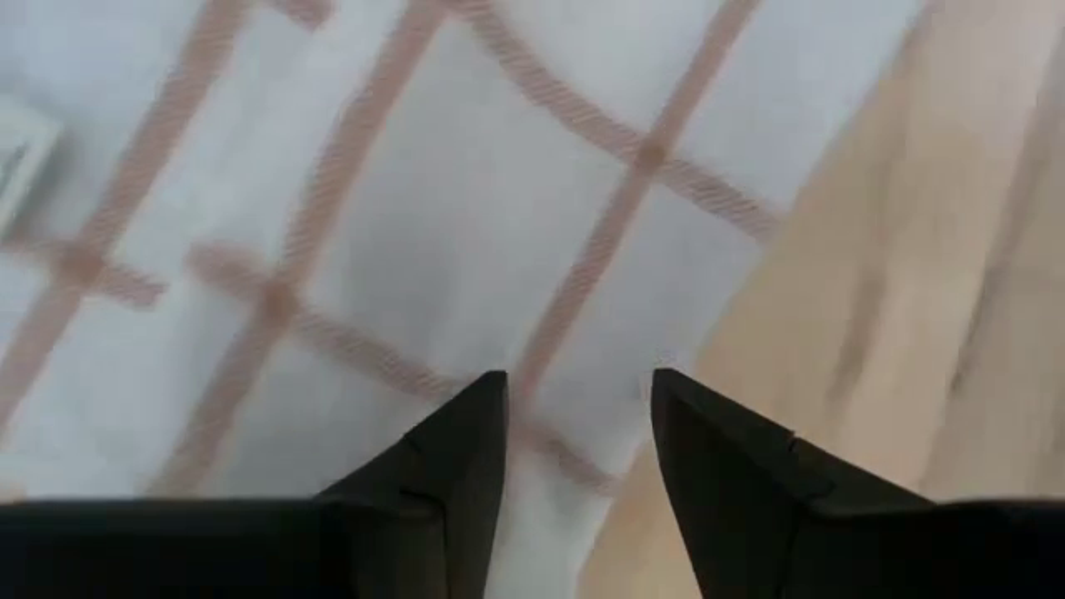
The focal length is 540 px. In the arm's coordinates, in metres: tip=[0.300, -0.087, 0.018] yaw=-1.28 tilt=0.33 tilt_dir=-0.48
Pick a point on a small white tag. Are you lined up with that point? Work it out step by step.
Small white tag: pixel (27, 127)
Spot straight below the gripper: (557, 375)
Gap right in the image ≈ -0.101 m
Gap up in the image ≈ 0.052 m
Image right, in the arm's axes = (cos(yaw), sin(yaw)) = (cos(-1.28), sin(-1.28)) = (0.287, -0.958)
Image up, in the arm's axes = (-sin(yaw), cos(yaw)) = (0.958, 0.287)
Move = gap right · image right + gap up · image up = -0.101 · (0.287, -0.958) + 0.052 · (0.958, 0.287) = (0.021, 0.112) m
New position = tip + move = (0.300, -0.087) + (0.021, 0.112) = (0.321, 0.025) m
Distance to move = √(0.021² + 0.112²) = 0.114 m
Lined up (within 0.02 m)? 0.114 ≥ 0.02, so no
